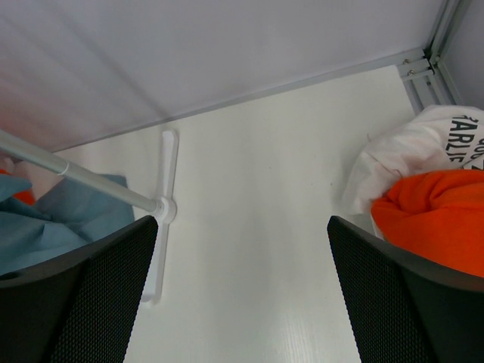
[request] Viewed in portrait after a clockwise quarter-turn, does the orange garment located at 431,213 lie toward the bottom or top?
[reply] Bottom.
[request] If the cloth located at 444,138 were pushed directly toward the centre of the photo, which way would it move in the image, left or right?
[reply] Left.
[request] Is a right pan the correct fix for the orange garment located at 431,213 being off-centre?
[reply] Yes.
